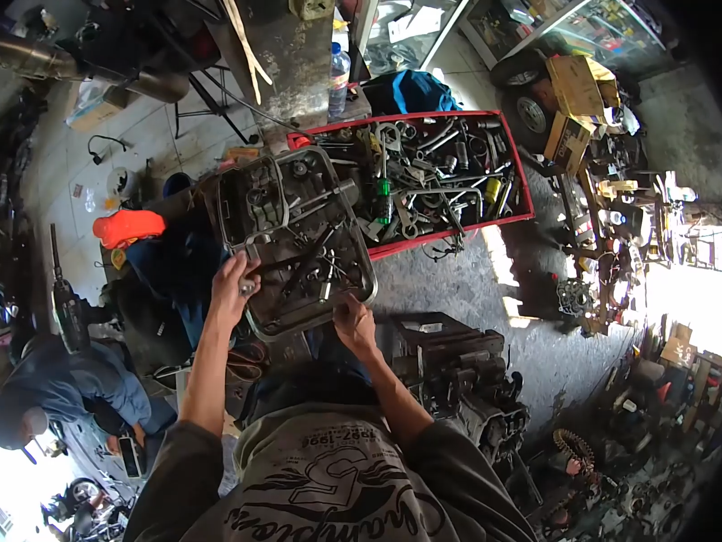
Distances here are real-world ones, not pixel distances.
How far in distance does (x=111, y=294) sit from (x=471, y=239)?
5.059 feet

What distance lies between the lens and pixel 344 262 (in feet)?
2.077

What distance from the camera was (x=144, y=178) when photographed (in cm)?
100.0

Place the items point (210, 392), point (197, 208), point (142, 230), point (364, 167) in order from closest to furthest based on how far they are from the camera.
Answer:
point (210, 392)
point (142, 230)
point (197, 208)
point (364, 167)

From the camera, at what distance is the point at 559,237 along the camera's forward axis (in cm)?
142.6

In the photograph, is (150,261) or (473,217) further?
(473,217)

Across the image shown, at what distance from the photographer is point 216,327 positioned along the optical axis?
0.400m

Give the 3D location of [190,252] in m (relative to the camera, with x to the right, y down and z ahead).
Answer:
(-0.368, -0.045, 0.520)

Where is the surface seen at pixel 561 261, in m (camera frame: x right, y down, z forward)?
(1.332, -0.082, 1.481)

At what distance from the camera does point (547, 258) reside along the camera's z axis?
4.853 feet

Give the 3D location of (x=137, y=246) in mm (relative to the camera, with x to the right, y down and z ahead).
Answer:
(-479, -62, 457)

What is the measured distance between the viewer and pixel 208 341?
387mm

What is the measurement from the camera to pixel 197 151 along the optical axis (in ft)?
3.392

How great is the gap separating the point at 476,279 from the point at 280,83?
4.318ft

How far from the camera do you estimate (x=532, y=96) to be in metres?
1.085

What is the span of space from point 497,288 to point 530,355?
21.80 inches

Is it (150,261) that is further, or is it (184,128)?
(184,128)

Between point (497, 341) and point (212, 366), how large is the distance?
0.858m

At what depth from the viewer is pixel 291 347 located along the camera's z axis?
2.050 feet

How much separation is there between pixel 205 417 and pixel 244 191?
45.2 centimetres

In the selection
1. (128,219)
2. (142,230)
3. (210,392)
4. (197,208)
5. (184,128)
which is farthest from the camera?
(184,128)

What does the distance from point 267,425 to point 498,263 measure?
1428 millimetres

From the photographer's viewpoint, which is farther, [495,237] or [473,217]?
[495,237]
